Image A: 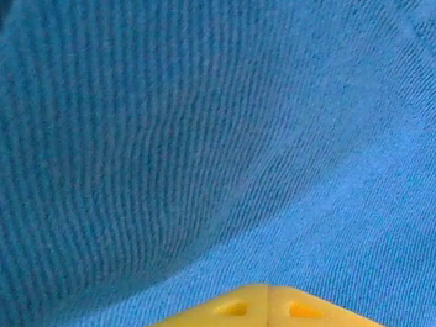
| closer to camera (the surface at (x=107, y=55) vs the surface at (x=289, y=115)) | the surface at (x=107, y=55) |
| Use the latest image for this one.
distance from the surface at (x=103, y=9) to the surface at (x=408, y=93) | 9 cm |
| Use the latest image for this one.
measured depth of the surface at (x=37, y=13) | 9 cm |
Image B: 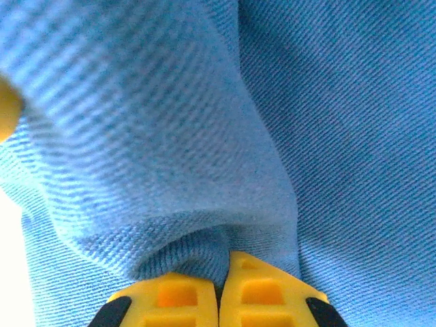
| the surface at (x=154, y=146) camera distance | 5 cm |
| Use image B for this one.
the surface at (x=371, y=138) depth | 10 cm |
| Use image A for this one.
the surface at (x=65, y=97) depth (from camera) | 9 cm |
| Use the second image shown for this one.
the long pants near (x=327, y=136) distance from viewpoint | 10 cm |
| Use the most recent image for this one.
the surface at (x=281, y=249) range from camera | 10 cm |
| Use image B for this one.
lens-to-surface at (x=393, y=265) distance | 10 cm |
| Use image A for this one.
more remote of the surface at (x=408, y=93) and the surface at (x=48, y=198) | the surface at (x=408, y=93) |
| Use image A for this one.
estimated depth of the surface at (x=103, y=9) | 9 cm |
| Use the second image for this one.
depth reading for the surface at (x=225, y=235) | 8 cm |
